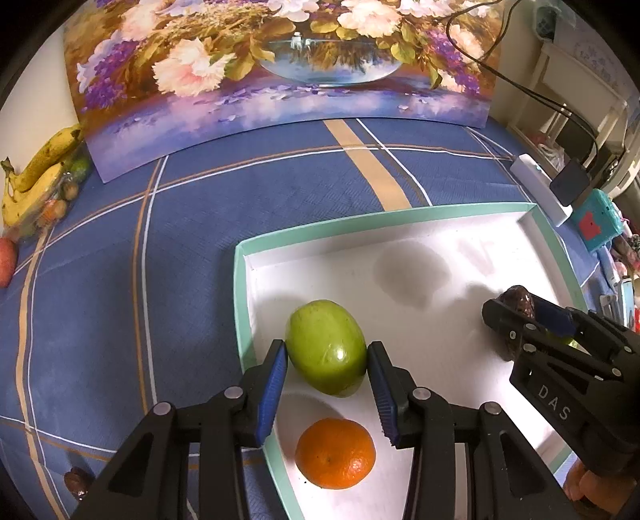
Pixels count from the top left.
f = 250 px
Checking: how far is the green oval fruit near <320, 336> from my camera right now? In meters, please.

Its depth is about 0.101 m.

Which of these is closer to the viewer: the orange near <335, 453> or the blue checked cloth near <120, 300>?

The orange is in front.

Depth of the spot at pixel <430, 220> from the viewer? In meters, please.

I'd say 0.167 m.

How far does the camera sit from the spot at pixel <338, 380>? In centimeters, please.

Somewhere near 10.0 cm.

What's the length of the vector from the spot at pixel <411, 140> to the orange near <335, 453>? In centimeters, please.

My estimate is 30.6 cm.

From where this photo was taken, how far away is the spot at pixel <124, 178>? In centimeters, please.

It's 20.1 cm away.

